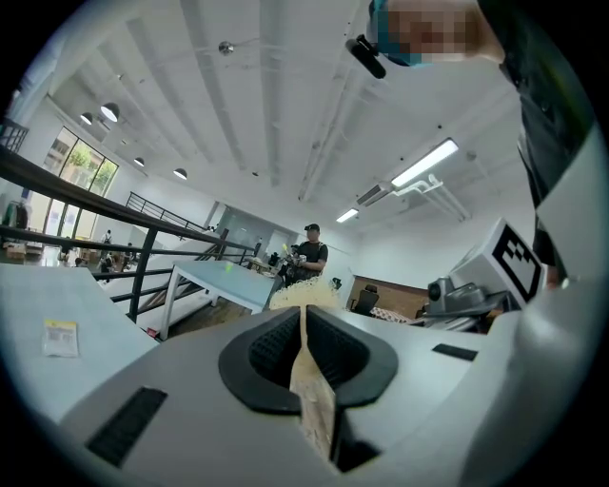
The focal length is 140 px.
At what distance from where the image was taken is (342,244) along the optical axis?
548.6 centimetres

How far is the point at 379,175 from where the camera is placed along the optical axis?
2761mm

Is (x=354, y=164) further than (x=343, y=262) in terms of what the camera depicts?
No

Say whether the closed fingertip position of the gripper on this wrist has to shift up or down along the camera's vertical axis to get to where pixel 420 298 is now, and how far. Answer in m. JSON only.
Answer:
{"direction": "down", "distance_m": 1.227}

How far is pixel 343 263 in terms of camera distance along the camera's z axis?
5412 millimetres

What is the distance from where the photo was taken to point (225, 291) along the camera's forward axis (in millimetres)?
907

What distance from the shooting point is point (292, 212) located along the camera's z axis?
5.319m

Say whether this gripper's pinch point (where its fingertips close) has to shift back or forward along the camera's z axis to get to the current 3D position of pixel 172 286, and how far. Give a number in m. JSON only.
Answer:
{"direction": "forward", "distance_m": 0.739}

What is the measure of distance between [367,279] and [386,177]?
10.649 feet

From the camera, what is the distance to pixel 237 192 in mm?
5042

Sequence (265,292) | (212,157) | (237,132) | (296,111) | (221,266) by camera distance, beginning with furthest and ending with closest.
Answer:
(212,157) > (237,132) > (296,111) > (221,266) > (265,292)

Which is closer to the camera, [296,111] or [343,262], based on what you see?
[296,111]

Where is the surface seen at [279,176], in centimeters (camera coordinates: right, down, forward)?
(-78.0, -214.9, 475.2)

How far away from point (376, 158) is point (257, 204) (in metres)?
4.152

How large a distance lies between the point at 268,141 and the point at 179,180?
4530mm

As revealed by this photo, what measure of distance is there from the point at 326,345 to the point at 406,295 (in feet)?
12.527

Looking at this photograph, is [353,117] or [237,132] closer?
[353,117]

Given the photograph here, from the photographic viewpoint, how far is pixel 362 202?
9.532 ft

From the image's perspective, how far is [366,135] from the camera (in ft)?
6.656

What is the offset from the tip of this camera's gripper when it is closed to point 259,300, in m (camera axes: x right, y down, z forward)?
(-0.325, 0.414, 0.890)

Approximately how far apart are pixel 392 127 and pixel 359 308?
12.713 feet

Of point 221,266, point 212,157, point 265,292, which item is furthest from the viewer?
point 212,157

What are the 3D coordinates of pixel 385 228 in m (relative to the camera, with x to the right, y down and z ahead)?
(2.816, -0.304, 4.390)

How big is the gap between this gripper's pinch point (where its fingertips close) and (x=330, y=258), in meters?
5.437

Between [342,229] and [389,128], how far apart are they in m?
4.081

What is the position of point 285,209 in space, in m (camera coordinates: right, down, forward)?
(-0.588, -1.056, 5.288)

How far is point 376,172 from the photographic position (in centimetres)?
271.8
